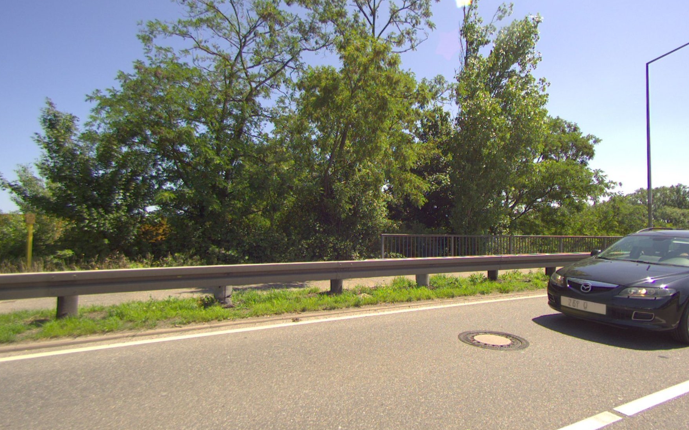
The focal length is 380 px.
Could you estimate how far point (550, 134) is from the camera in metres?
18.7

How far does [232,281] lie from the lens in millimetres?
5878

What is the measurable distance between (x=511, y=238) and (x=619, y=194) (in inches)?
323

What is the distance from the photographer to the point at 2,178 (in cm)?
819

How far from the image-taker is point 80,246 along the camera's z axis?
8.68 meters

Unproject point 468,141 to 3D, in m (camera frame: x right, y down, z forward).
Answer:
(3.89, -2.22, 11.94)

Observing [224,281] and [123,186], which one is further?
[123,186]

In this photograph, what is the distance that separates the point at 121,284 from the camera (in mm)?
5204

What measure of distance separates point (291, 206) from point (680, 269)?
913cm

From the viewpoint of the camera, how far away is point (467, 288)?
7.59m

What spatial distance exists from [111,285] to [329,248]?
265 inches

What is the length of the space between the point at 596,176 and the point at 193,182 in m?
16.7

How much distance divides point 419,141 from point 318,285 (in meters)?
11.0

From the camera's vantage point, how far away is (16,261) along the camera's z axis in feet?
27.6

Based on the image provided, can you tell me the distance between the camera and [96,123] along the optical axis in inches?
429

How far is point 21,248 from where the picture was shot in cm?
863

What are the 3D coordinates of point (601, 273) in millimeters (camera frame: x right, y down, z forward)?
(3721, 812, 5470)

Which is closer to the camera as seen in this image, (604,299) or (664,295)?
(664,295)

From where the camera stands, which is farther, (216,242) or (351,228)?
(351,228)

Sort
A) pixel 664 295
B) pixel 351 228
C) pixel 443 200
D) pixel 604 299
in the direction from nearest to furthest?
1. pixel 664 295
2. pixel 604 299
3. pixel 351 228
4. pixel 443 200

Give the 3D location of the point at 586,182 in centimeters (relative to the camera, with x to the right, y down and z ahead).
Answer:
(1082, -140, 1694)

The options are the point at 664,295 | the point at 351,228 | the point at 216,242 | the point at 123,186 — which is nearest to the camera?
the point at 664,295

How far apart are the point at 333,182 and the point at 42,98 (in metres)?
7.17
